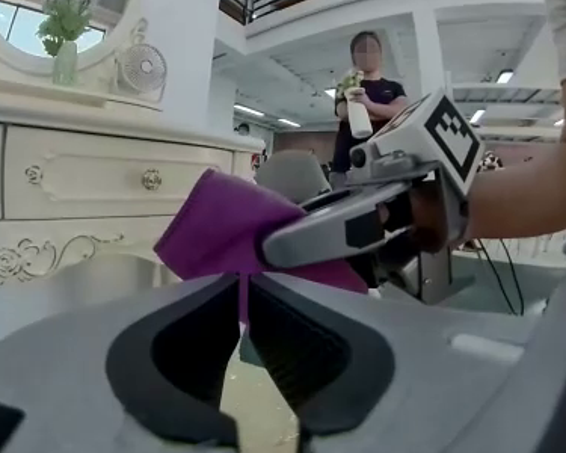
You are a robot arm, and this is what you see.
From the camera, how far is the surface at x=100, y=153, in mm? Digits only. 240
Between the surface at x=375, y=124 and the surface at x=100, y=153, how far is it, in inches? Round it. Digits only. 45
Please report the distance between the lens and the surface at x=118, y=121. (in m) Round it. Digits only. 0.23
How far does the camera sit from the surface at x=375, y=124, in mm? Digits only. 1028
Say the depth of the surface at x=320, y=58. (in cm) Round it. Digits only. 304
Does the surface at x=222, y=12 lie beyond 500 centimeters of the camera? No
